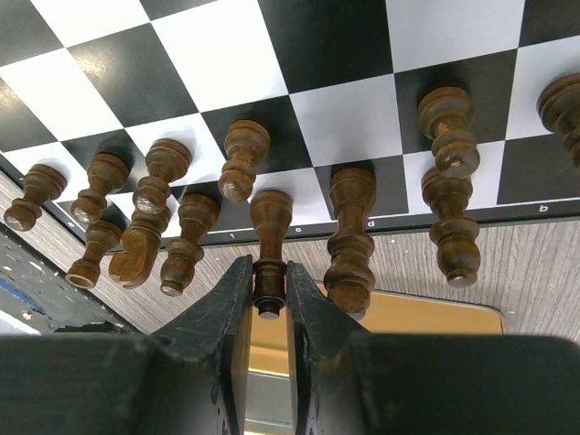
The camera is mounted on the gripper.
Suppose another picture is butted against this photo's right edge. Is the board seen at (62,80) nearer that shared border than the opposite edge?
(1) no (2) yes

(1)

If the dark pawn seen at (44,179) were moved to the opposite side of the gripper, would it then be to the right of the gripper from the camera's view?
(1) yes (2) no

(1)

